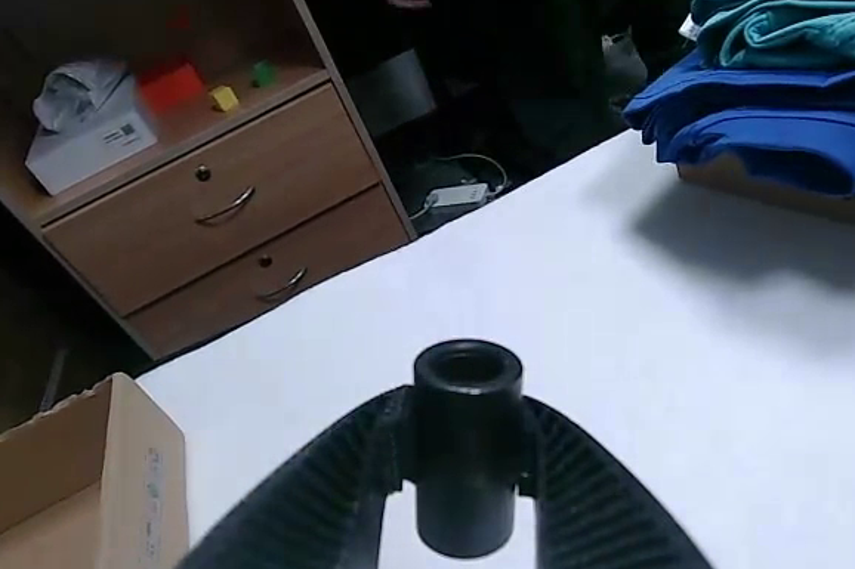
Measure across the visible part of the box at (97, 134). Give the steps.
Real span ~ 19.7 cm
Opposite edges: (32, 172), (144, 108)
Apparent span = sqrt((144 - 32)**2 + (172 - 108)**2) = 129 px
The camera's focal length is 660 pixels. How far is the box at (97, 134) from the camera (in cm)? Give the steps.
Depth = focal length * real span / apparent span = 660 * 19.7 / 129 = 100.8 cm
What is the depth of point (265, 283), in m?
1.207
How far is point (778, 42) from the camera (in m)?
0.285
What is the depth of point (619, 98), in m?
1.892
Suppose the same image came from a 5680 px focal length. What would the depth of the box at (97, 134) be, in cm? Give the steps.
Depth = focal length * real span / apparent span = 5680 * 19.7 / 129 = 867.4 cm
